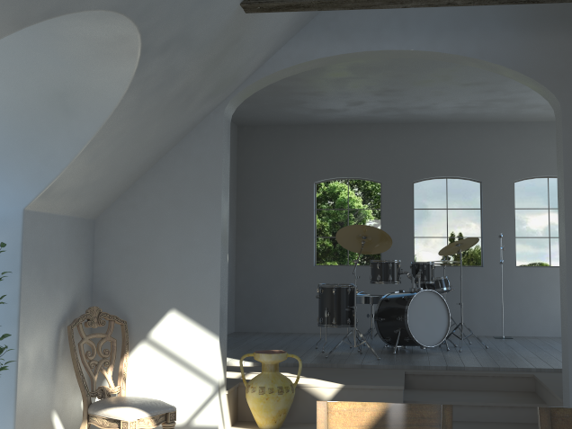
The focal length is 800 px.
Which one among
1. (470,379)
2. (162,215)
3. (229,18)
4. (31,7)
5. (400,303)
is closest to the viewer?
(31,7)

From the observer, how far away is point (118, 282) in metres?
6.29

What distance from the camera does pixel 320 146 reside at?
11.3 m

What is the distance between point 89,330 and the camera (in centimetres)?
626

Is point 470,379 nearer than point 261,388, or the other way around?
point 261,388

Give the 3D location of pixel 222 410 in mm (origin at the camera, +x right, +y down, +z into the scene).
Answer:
(-487, 1511, 6250)

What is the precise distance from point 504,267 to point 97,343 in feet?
20.9

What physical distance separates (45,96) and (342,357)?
4531mm

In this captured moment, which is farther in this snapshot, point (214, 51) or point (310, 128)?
point (310, 128)

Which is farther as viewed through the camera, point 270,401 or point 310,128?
point 310,128

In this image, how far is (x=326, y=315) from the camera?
8.85m

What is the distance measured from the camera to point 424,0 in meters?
4.85

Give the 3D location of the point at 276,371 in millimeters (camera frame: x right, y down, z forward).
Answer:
(-74, 1267, 6502)

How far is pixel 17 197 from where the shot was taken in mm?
5199

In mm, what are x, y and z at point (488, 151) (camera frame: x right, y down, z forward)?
(2818, -874, 10969)

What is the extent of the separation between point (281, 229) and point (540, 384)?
506 centimetres

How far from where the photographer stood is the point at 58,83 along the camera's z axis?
15.9 feet

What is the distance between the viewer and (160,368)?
620 cm

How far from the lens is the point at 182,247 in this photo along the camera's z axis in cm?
623

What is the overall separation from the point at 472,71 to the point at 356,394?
354 centimetres

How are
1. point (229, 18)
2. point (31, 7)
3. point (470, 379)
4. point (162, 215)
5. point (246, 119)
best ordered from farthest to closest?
point (246, 119), point (470, 379), point (162, 215), point (229, 18), point (31, 7)

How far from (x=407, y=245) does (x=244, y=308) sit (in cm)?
246

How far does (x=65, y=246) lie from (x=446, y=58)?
10.5ft
